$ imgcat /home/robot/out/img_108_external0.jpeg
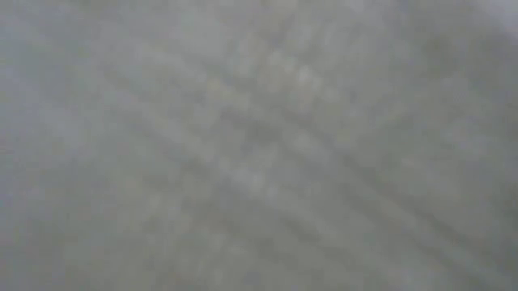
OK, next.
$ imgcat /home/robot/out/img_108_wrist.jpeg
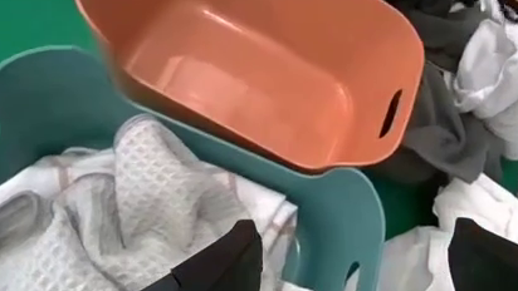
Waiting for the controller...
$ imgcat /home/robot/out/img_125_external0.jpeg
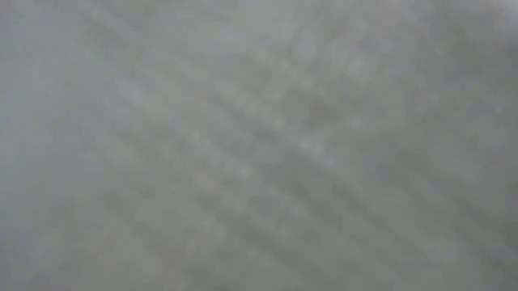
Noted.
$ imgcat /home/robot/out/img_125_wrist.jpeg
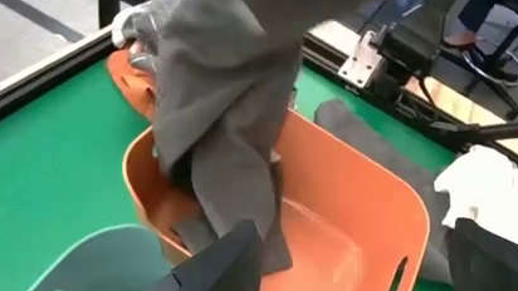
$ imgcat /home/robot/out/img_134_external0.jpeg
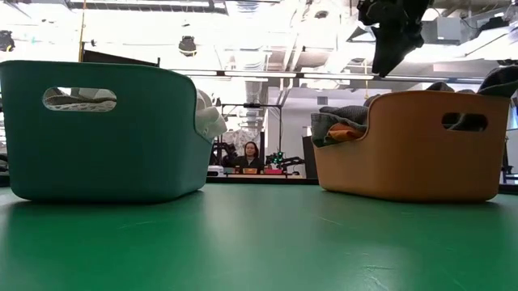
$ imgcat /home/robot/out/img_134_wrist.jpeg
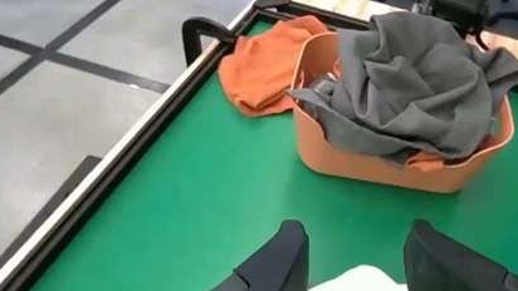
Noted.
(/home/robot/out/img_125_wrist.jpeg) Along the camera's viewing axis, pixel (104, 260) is 34 centimetres out.
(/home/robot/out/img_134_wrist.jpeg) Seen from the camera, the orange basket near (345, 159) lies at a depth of 53 centimetres.
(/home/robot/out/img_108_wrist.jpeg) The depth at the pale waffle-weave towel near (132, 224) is 28 centimetres.
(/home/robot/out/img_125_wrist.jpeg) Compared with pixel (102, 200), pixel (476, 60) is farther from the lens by 228 centimetres.
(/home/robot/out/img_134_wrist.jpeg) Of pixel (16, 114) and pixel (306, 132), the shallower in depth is pixel (306, 132).
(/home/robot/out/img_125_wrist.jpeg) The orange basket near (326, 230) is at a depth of 51 centimetres.
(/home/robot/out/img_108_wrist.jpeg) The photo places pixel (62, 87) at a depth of 31 centimetres.
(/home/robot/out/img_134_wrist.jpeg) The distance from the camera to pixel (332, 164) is 55 centimetres.
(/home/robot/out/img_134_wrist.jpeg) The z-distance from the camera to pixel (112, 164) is 58 centimetres.
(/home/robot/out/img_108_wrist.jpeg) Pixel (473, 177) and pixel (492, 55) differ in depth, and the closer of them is pixel (473, 177).
